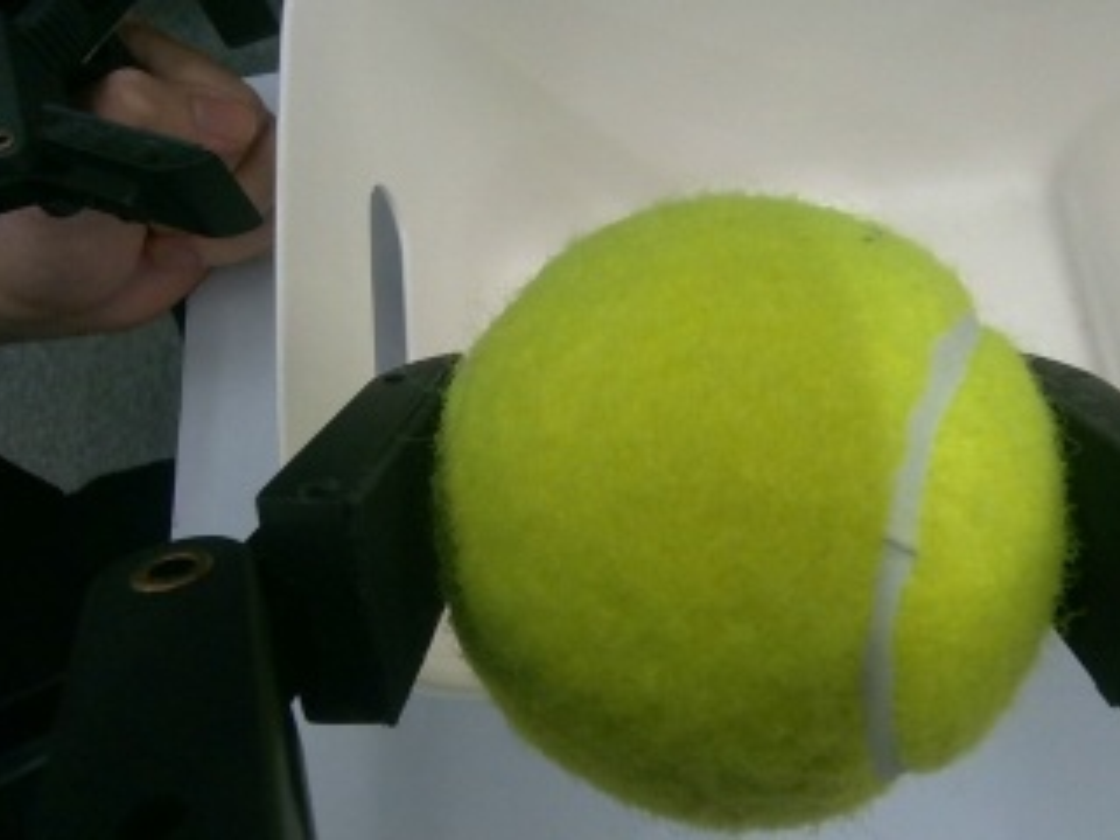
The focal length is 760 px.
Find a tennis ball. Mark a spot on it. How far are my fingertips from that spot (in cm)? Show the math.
Where the fingertips would meet: pixel (731, 463), depth ≈ 11.2 cm
Tennis ball: pixel (750, 477), depth ≈ 6.4 cm
Forward = object depth − fingertip depth = 6.4 − 11.2 = -4.8 cm
Right of the fingertips ≈ -0.2 cm
Down from the fingertips ≈ -0.2 cm
Distance = √(forward² + right² + down²) = √((-4.8)² + (-0.2)² + (-0.2)²) = 4.8 cm
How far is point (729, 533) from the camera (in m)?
0.064
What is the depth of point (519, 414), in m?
0.070
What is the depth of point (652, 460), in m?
0.065
